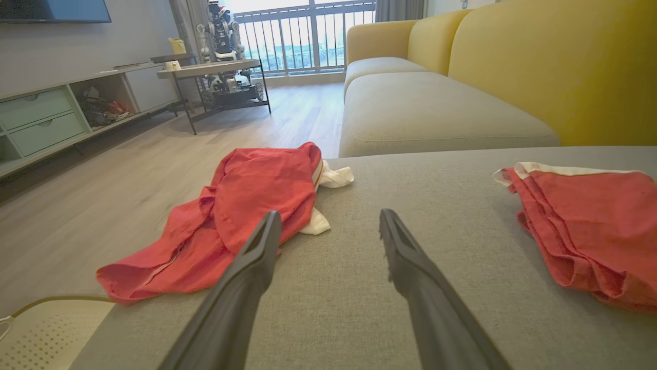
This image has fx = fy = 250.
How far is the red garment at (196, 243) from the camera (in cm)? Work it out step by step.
Real size ≈ 28.3 cm
Edge pixels: (120, 302), (319, 149)
Size in the image = √((319 - 120)² + (302 - 149)²) = 251 px
Depth = focal length · real size / size in the image = 250 · 28.3 / 251 = 28.2 cm
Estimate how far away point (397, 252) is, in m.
0.08
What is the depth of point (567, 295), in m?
0.19
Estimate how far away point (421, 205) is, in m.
0.31
